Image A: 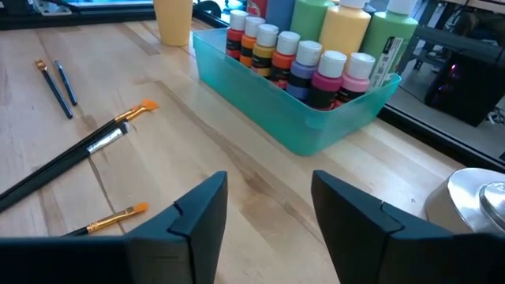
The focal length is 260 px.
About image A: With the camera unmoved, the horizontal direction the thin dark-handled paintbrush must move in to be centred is right.
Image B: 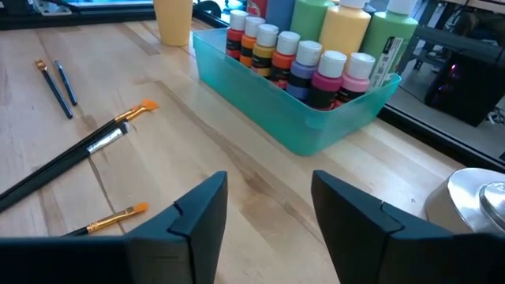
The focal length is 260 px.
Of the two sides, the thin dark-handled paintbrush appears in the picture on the left.
